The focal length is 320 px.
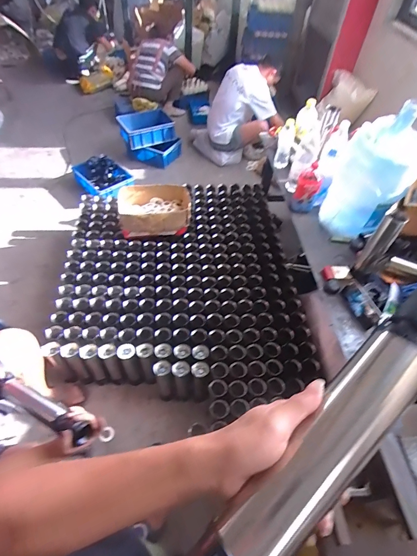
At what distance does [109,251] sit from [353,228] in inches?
47.36

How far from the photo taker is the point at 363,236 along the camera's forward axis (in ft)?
4.339

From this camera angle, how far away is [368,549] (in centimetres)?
63.0

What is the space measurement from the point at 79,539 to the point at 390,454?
49.4 cm

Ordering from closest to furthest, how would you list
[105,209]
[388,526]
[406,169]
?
[388,526] → [406,169] → [105,209]

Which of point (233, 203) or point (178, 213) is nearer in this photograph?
point (178, 213)

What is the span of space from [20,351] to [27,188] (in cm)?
171.1

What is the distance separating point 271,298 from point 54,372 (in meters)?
1.087

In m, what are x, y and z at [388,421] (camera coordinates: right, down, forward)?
(0.161, 0.128, 0.286)

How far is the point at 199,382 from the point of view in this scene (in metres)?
1.311

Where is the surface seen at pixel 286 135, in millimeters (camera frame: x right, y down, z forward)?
(396, -722, 1619)

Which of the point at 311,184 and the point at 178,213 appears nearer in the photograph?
the point at 311,184

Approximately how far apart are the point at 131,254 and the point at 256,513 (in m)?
1.540

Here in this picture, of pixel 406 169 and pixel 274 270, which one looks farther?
pixel 274 270

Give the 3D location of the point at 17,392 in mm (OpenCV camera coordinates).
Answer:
(-574, 344, 954)

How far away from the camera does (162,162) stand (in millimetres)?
2790

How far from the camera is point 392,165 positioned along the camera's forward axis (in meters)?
1.177

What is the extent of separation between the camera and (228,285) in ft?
5.266

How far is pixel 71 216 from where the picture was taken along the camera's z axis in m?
2.401

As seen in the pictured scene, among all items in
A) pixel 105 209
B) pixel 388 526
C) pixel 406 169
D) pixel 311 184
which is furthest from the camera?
pixel 105 209

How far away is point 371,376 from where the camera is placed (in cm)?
29.6

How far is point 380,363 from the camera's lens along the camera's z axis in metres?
0.301

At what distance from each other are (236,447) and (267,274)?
140.3cm
